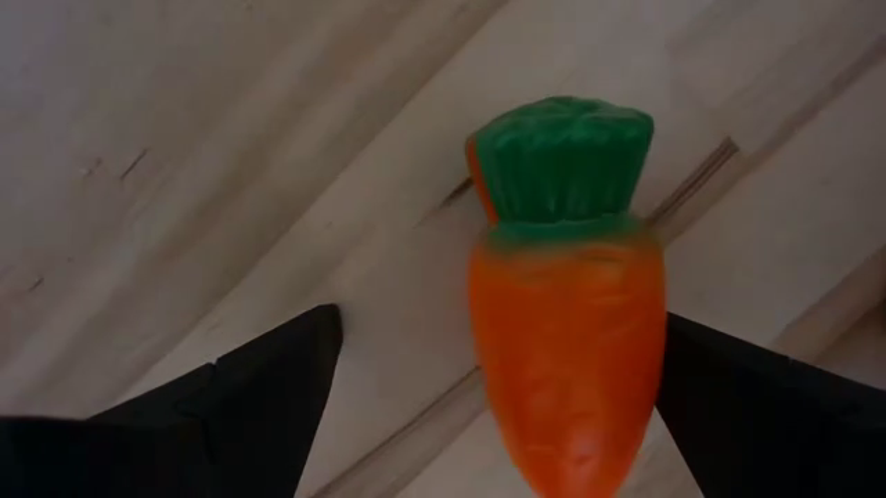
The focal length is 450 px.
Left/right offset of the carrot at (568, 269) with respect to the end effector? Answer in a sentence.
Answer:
Compared with the fingertips, the carrot at (568, 269) sits off to the side by 1.0 cm right.
